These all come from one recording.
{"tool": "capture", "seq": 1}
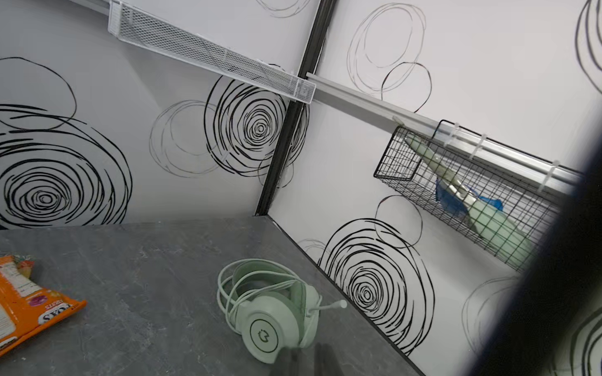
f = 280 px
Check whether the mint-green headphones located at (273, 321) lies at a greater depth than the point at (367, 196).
No.
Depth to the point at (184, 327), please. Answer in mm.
445 millimeters.
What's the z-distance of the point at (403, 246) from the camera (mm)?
632 millimeters.
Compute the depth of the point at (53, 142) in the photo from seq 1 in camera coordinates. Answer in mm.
539 millimeters.
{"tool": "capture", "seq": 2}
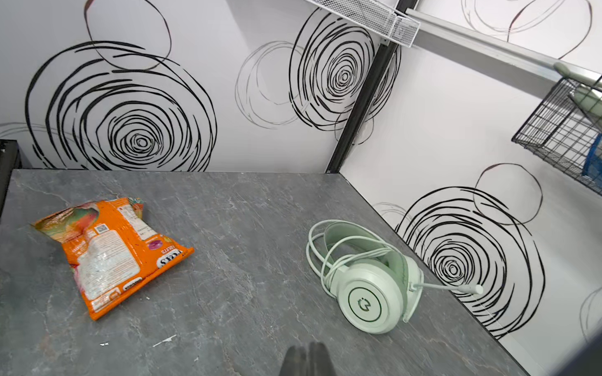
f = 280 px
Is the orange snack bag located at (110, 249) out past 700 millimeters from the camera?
No.
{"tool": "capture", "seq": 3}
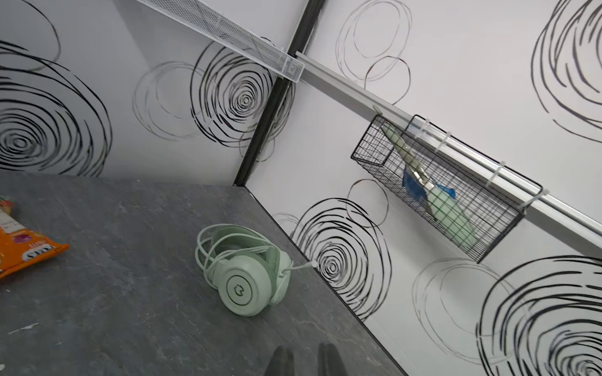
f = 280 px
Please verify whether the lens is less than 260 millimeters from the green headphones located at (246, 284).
No.
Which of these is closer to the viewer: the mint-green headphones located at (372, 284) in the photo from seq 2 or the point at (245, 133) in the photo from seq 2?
The mint-green headphones located at (372, 284) in the photo from seq 2.
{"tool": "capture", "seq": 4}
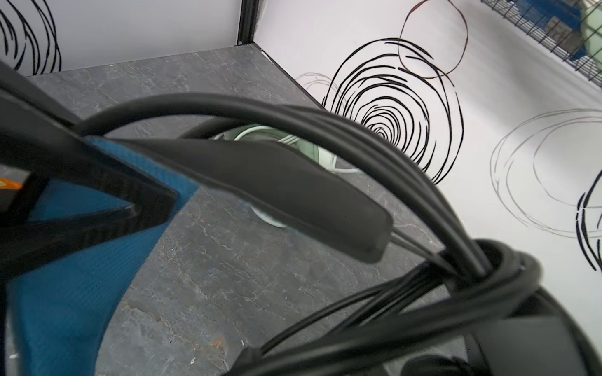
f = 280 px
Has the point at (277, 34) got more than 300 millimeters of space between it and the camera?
Yes.
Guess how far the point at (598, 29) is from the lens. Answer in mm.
226 millimeters.
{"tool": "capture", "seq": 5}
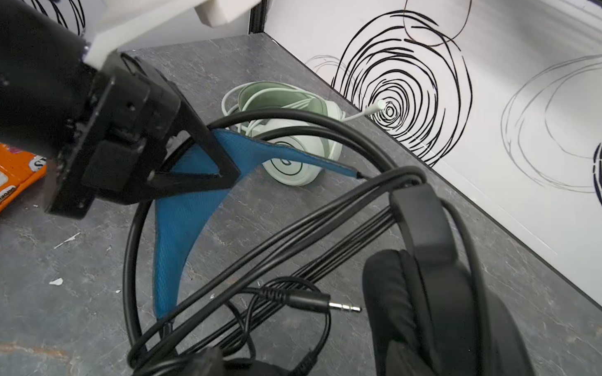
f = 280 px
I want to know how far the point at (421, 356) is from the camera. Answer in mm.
92 millimeters.
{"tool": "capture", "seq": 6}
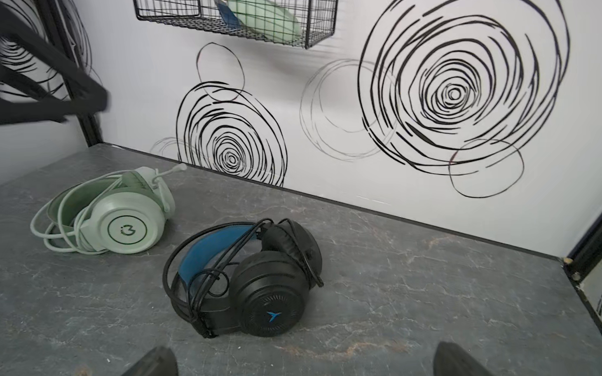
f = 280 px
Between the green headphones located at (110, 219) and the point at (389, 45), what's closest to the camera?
The green headphones located at (110, 219).
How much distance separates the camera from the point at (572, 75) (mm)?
421 millimeters.
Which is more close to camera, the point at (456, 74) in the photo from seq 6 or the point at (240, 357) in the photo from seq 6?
The point at (240, 357) in the photo from seq 6.
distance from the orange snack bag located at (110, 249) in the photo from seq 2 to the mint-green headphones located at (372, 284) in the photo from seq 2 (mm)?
342 millimeters.
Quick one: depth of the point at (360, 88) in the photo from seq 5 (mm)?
657 millimeters.
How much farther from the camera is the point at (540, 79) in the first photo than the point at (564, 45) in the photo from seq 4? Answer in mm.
181 millimeters.
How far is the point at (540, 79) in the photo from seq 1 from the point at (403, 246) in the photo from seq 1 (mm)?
378 millimeters.
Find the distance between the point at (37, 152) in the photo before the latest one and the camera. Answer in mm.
128 millimeters.
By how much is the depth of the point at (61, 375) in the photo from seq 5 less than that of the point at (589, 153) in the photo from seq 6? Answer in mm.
222 millimeters.
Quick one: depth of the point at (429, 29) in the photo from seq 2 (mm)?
632 millimeters.
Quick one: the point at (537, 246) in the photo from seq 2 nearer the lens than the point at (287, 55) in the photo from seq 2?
Yes.
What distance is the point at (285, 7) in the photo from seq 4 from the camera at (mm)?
667 millimeters.
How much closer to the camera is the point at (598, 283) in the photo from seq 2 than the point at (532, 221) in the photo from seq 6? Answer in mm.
82 millimeters.
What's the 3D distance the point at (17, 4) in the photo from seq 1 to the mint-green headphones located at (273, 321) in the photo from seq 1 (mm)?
606 millimeters.
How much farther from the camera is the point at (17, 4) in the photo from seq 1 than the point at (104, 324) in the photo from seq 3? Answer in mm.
72 millimeters.
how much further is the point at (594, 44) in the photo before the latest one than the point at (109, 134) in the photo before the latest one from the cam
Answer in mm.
265 millimeters.
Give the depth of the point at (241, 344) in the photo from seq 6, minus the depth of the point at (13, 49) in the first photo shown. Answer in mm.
-114 millimeters.
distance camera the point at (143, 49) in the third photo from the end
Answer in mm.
594 millimeters.
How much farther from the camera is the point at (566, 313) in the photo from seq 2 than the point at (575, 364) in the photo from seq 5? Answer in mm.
111 millimeters.
